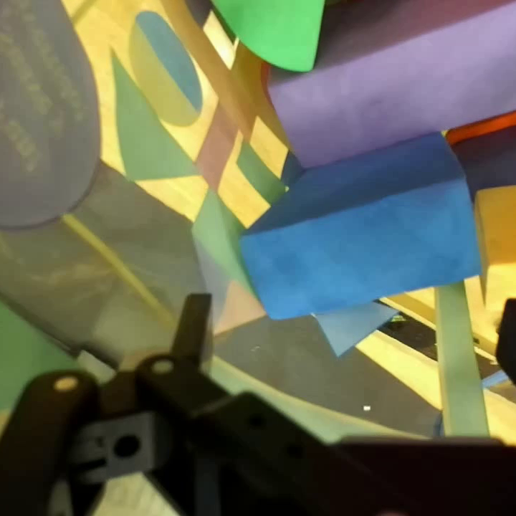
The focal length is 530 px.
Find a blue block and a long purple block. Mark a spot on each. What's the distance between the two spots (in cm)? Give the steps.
Blue block: at (361, 239), depth ≈ 17.9 cm
Long purple block: at (431, 65), depth ≈ 17.8 cm
Difference in the image plane ≈ 6.3 cm
Depth difference = 17.9 - 17.8 = 0.1 cm
Straight-line distance = √(difference in the image plane² + depth difference²) = √(6.3² + 0.1²) = 6.3 cm
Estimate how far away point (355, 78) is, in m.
0.184
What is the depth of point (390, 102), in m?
0.188
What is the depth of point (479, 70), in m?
0.177
